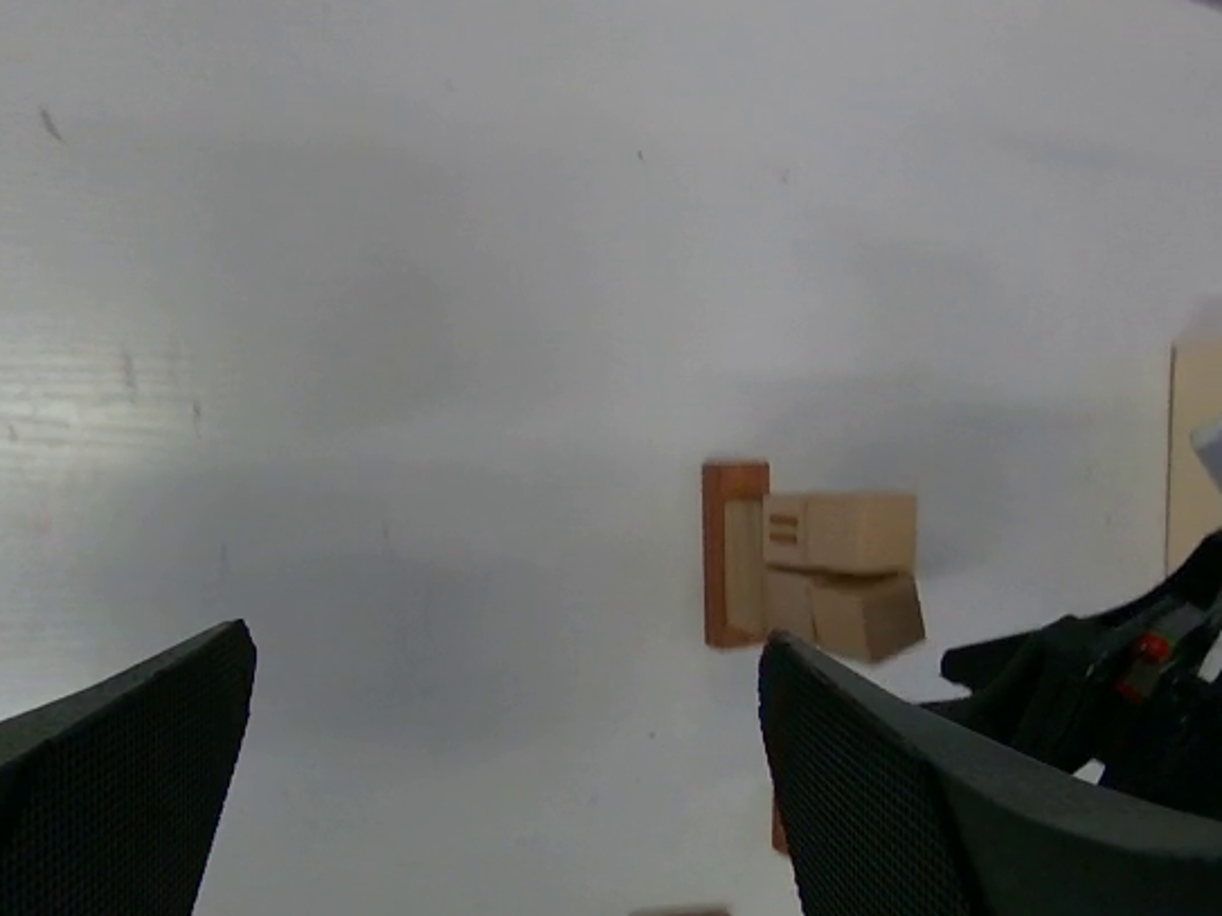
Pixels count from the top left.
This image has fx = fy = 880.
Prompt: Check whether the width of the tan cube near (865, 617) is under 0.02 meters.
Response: No.

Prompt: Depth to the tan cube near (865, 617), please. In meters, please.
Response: Somewhere near 0.333 meters.

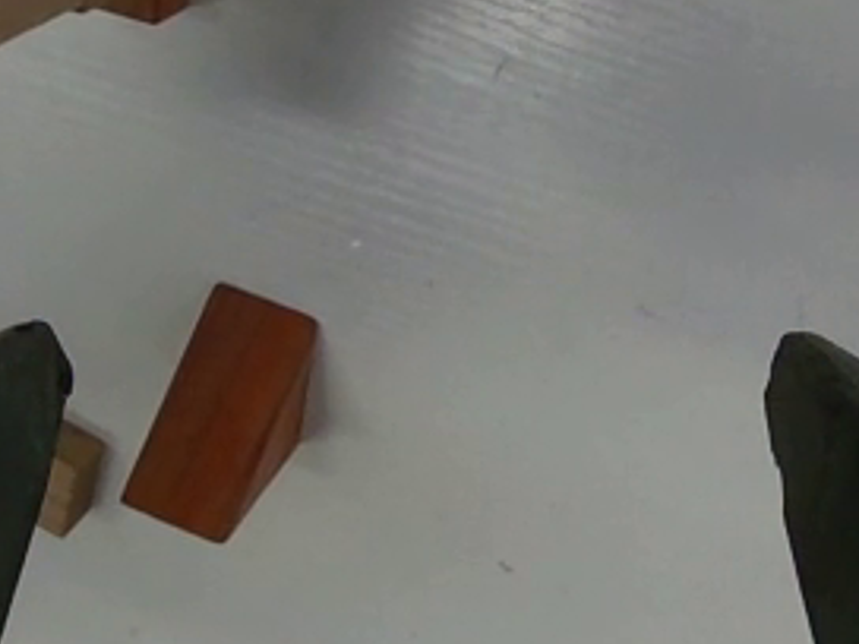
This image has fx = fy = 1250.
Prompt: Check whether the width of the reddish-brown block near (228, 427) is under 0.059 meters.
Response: Yes.

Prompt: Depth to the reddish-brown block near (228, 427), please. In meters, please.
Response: Somewhere near 0.308 meters.

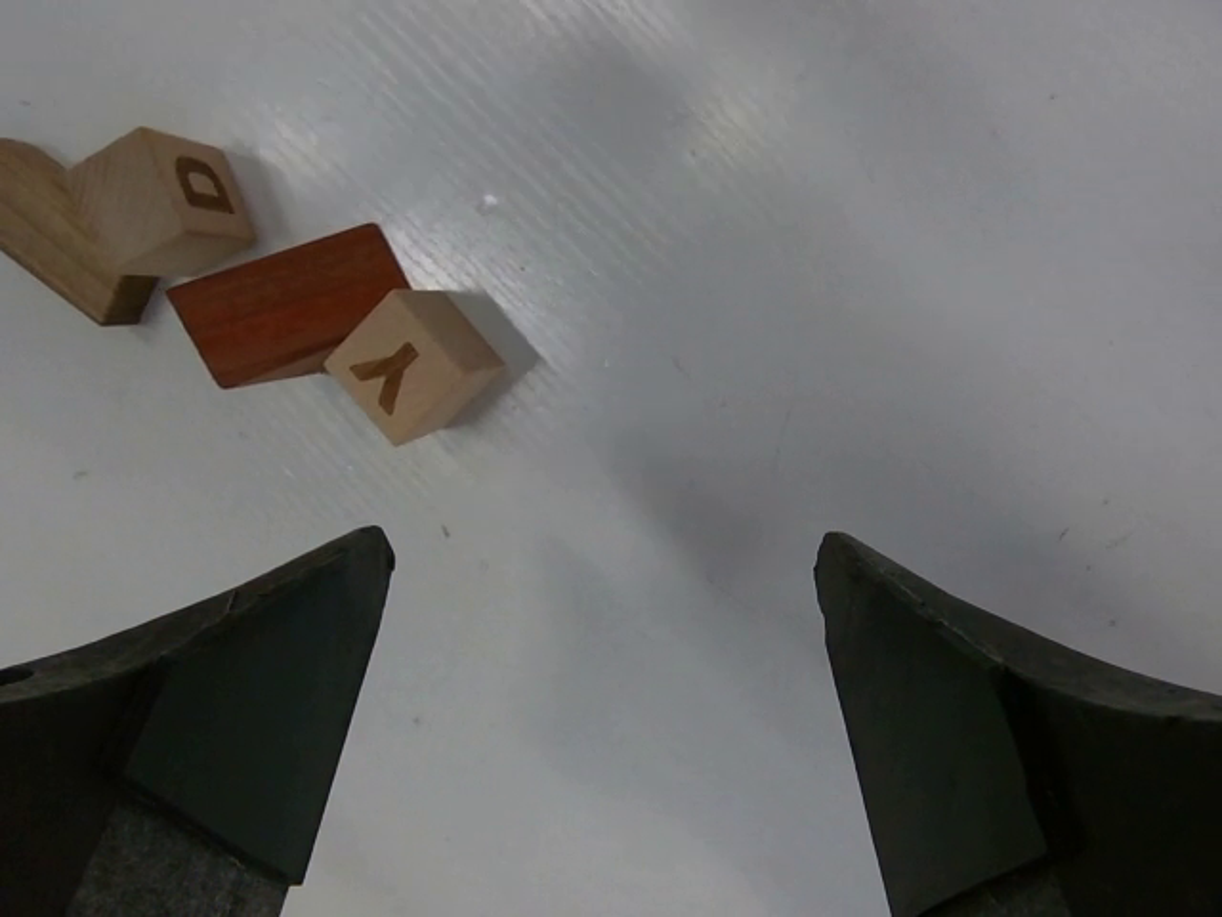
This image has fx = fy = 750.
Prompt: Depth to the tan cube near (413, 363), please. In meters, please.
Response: Somewhere near 0.195 meters.

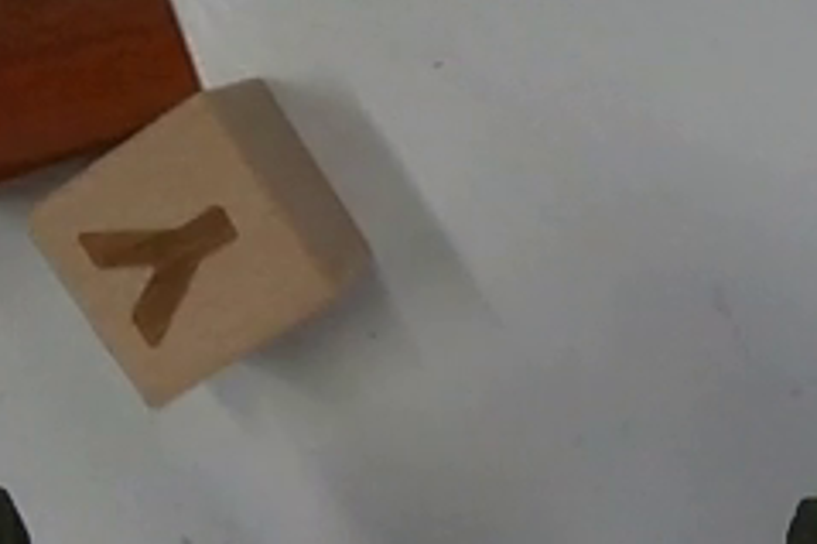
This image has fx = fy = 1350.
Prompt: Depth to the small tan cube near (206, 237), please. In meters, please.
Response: Somewhere near 0.167 meters.

